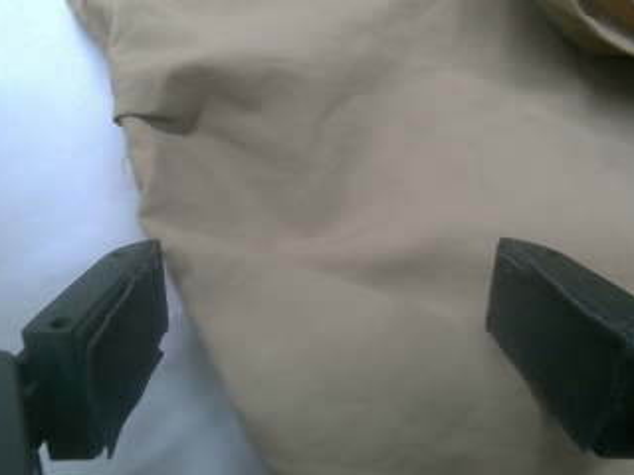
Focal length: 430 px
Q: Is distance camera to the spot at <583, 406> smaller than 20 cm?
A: Yes.
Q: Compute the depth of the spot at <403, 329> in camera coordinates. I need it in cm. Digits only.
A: 9.9
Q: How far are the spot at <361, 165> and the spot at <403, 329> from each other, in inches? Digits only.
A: 2.4
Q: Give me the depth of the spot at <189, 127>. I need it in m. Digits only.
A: 0.137
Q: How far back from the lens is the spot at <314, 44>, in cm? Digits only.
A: 16.0
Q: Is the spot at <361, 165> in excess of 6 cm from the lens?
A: Yes.
